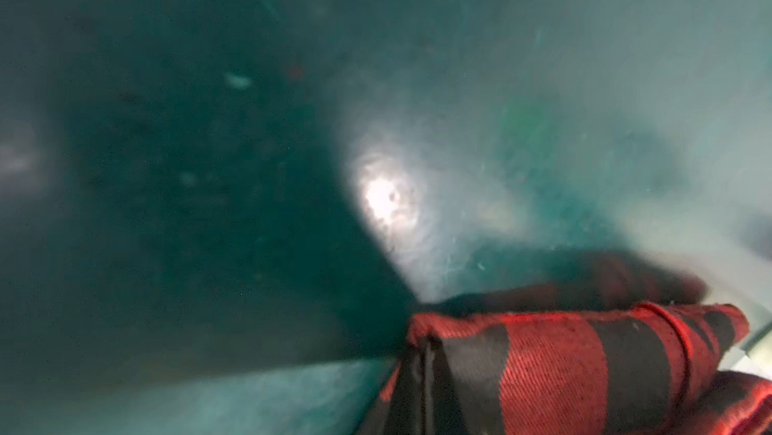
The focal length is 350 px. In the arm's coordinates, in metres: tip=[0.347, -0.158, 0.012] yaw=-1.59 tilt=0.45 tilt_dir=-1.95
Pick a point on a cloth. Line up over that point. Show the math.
Cloth: at (542, 399)
Spot straight below the gripper: (413, 356)
Offset right in the image ≈ 0.027 m
Offset up in the image ≈ -0.001 m
Image right, in the arm's axes = (cos(yaw), sin(yaw)) = (cos(-1.59), sin(-1.59)) = (-0.019, -1.000)
Image up, in the arm's axes = (-sin(yaw), cos(yaw)) = (1.000, -0.019)
Move = offset right × image right + offset up × image up = 0.027 × (-0.019, -1.000) + (-0.001) × (1.000, -0.019) = (-0.002, -0.027) m
Goal = tip + move = (0.347, -0.158) + (-0.002, -0.027) = (0.345, -0.185) m
Length of the move = √((-0.002)² + (-0.027)²) = 0.027 m
Lined up already (within 0.02 m)? 0.027 ≥ 0.02, so no
